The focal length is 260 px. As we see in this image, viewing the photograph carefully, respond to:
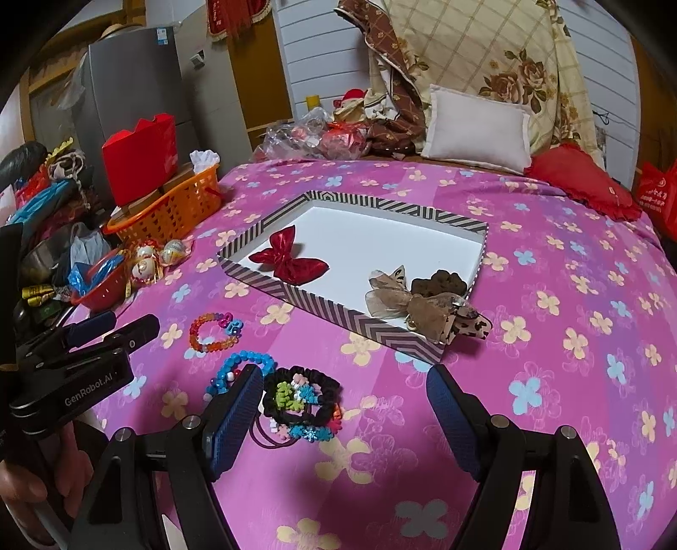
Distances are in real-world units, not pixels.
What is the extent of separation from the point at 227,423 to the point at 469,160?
37.95 inches

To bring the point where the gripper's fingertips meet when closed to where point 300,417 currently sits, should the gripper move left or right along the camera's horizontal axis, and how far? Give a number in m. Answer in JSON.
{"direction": "left", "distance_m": 0.033}

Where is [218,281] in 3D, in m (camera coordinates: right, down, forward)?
(-0.186, -0.030, 0.366)

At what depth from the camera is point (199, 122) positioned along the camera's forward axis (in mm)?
1250

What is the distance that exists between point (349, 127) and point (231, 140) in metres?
0.914

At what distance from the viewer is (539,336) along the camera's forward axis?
0.218 m

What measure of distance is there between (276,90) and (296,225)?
1.140 metres

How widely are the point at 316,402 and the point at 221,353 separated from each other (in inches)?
5.22

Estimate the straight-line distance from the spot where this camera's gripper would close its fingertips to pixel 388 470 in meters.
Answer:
0.102

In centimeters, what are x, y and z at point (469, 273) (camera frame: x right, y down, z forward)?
(16.1, -3.4, 29.8)

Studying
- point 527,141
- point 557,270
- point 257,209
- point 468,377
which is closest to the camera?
point 468,377

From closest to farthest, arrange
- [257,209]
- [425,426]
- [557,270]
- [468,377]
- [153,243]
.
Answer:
[425,426] → [468,377] → [557,270] → [153,243] → [257,209]

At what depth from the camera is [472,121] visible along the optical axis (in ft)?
2.267

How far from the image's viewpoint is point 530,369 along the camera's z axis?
0.195 meters

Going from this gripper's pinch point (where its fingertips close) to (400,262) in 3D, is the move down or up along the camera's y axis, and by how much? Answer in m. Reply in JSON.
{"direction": "up", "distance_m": 0.085}

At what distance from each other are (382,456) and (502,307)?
0.205m

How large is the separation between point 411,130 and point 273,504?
3.373ft

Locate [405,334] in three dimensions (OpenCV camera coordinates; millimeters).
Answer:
(53, 28, 212)

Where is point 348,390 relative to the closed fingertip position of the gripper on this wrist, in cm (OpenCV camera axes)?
(0.6, 4.1, 8.9)

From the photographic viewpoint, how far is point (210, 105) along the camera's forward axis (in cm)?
115.3

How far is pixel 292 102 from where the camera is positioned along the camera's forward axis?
1.042 m

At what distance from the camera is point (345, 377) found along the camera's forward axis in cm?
22.8

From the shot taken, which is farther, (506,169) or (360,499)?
(506,169)

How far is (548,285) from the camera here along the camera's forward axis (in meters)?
0.265

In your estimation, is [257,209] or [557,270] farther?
[257,209]

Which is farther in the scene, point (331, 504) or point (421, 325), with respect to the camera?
point (421, 325)

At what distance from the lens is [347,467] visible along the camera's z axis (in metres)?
0.169
